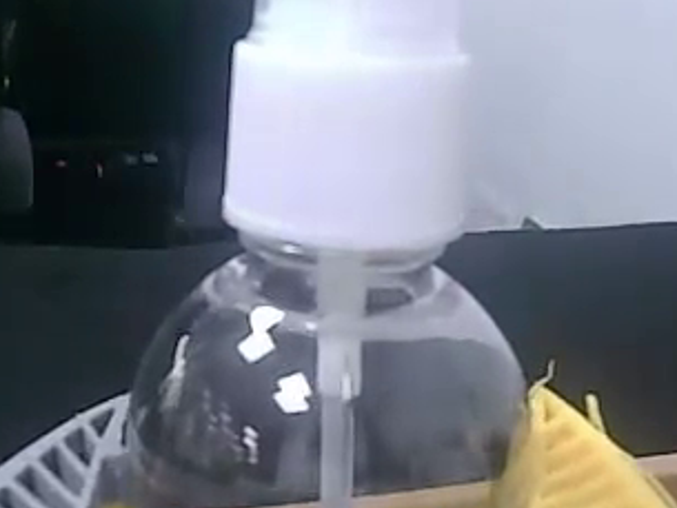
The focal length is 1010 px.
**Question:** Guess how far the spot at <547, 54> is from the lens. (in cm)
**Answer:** 145

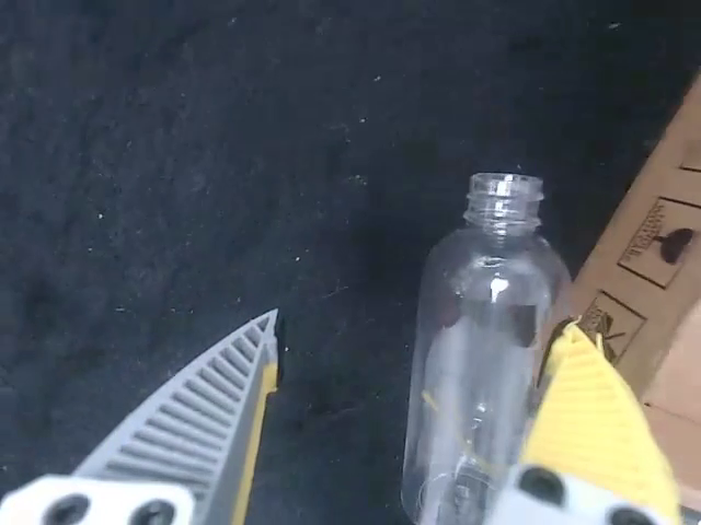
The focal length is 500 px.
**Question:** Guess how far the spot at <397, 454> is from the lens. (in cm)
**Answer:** 18

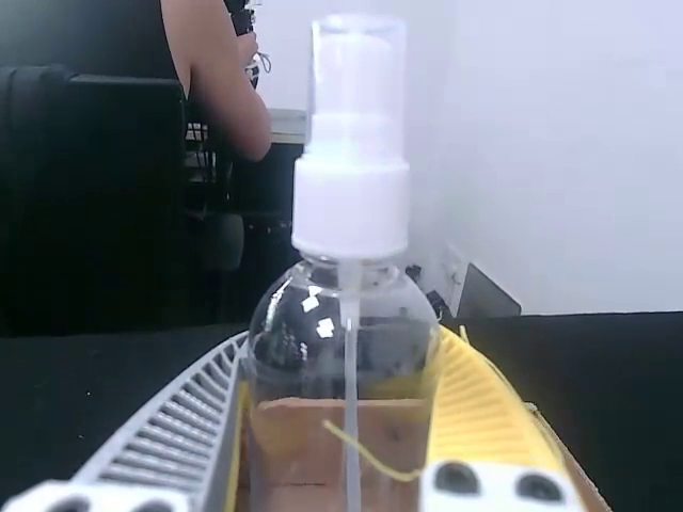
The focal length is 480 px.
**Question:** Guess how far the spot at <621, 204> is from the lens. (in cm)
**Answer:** 90

